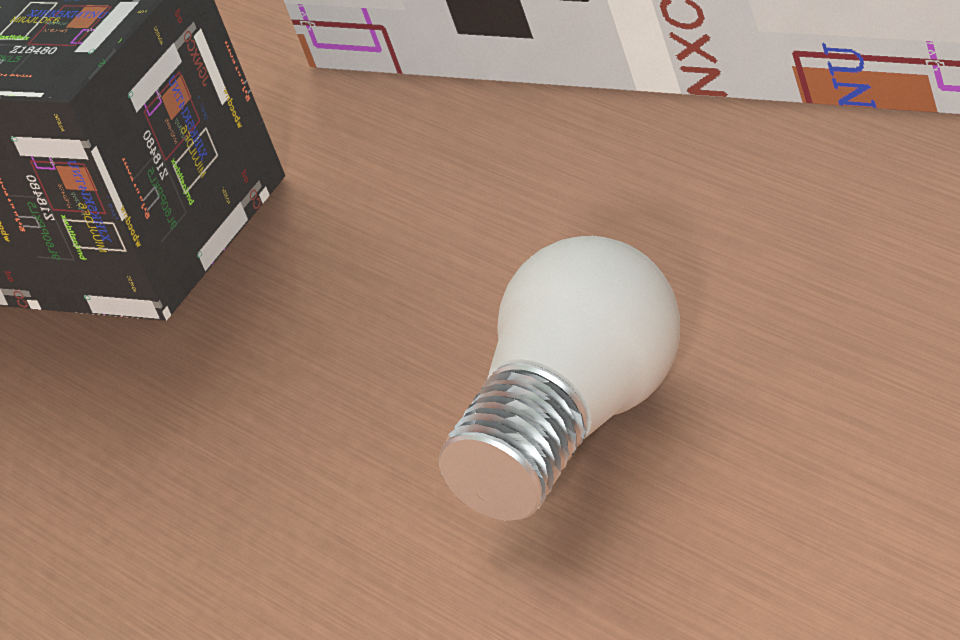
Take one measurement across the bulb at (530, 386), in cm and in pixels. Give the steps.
True span: about 7.0 cm
Edge pixels: (443, 476), (652, 262)
Span in the image = sqrt((652 - 443)^2 + (476 - 262)^2) = 299 px
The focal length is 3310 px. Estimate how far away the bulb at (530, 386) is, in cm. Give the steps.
Depth = focal length * true span / span in the image = 3310 * 7.0 / 299 = 77.5 cm
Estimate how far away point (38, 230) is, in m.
0.85
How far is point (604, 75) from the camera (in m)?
0.88
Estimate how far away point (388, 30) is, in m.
0.91
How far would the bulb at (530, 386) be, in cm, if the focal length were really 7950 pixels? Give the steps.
Depth = focal length * true span / span in the image = 7950 * 7.0 / 299 = 186.1 cm
